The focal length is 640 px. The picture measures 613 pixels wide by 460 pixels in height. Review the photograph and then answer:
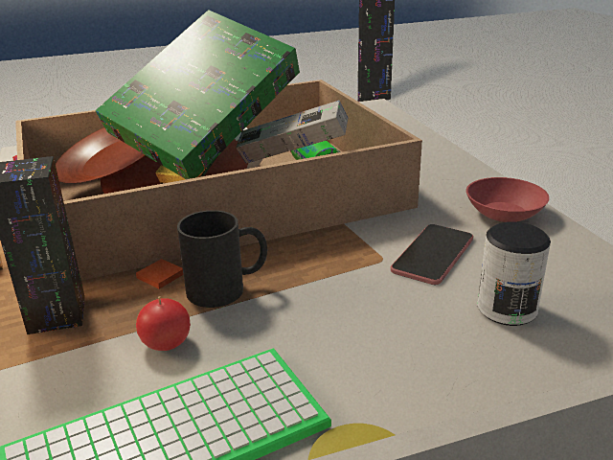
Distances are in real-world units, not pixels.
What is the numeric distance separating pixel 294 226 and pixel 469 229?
10.86 inches

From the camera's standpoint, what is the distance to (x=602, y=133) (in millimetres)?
3227

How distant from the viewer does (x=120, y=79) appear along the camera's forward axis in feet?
14.238

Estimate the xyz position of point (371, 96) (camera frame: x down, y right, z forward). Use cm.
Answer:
(-77.7, 37.6, 374.7)

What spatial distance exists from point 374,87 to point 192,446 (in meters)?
3.322

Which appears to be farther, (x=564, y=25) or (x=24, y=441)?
(x=564, y=25)

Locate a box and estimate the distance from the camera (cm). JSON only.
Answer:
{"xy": [293, 132], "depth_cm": 102.0}

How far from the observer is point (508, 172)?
9.267 ft

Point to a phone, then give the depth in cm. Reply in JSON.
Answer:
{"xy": [432, 254], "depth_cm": 93.2}

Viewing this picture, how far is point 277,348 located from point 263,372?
0.065 m

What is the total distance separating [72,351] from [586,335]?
61.6 cm

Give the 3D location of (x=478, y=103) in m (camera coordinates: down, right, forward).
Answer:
(-0.731, 0.990, 3.710)

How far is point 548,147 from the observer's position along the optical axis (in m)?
3.084

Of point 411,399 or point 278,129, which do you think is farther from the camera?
point 278,129

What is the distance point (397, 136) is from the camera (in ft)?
3.541

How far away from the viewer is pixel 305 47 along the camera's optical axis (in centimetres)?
505.0

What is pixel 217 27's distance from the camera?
3.624 feet

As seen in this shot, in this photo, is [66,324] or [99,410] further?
[66,324]

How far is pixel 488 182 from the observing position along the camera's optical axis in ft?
3.588
